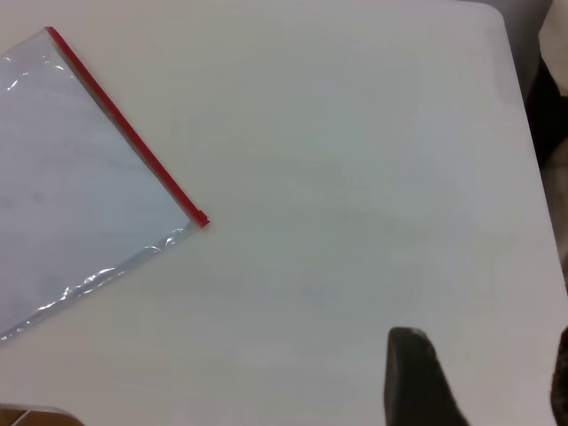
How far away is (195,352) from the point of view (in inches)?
17.59

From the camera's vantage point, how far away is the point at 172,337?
17.83 inches

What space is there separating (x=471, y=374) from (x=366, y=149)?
0.243 metres

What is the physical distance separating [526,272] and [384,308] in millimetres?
139

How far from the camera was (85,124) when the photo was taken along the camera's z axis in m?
0.569

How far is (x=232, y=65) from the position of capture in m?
0.626

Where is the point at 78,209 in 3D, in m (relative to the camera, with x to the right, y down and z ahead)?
(-0.190, -0.008, 0.516)

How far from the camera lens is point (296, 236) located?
1.668 feet

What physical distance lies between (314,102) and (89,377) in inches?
14.14

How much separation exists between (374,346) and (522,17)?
1.659 ft

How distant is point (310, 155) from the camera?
0.560 m

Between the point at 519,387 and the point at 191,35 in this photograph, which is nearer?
the point at 519,387

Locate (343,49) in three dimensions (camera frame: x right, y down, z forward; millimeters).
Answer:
(77, -201, 648)

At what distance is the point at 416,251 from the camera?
0.505 meters

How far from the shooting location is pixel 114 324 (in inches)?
17.99

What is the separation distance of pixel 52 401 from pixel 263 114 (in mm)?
343

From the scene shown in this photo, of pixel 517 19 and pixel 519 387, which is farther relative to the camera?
pixel 517 19

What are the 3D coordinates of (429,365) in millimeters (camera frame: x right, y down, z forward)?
(29, 29, 105)

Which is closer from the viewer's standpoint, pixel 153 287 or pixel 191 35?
pixel 153 287

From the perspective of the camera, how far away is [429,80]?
0.625m

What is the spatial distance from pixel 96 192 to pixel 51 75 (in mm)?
171
